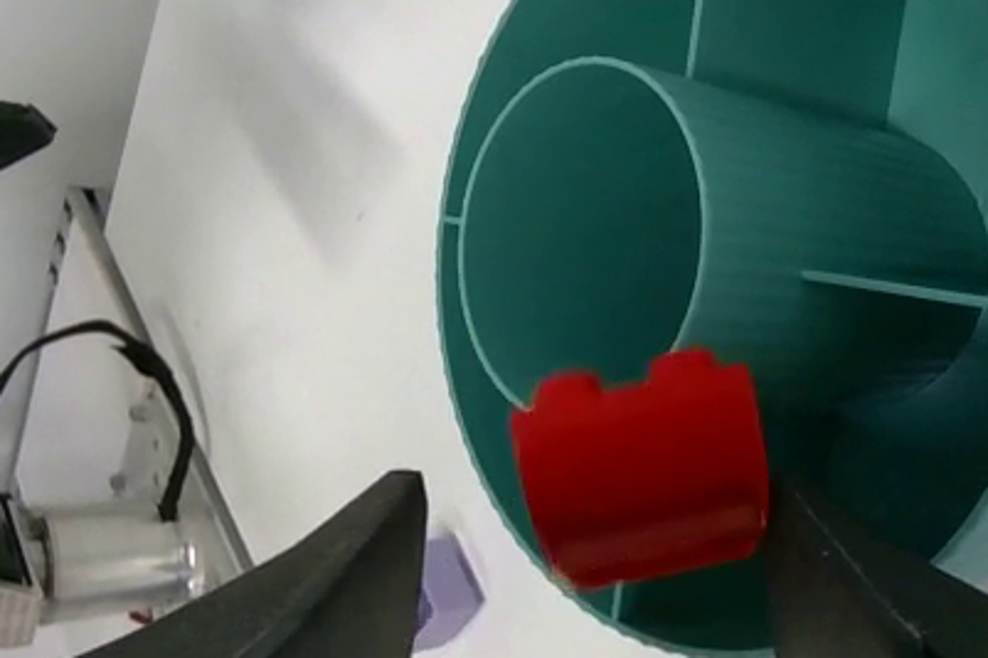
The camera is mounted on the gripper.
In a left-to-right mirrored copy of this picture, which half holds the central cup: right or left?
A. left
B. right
A
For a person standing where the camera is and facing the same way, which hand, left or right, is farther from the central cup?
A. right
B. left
B
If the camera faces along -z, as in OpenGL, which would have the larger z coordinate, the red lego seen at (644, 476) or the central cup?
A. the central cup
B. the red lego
B
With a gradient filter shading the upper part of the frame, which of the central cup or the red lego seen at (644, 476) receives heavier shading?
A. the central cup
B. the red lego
A
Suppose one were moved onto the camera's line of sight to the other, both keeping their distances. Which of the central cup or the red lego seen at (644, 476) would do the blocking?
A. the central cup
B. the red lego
B
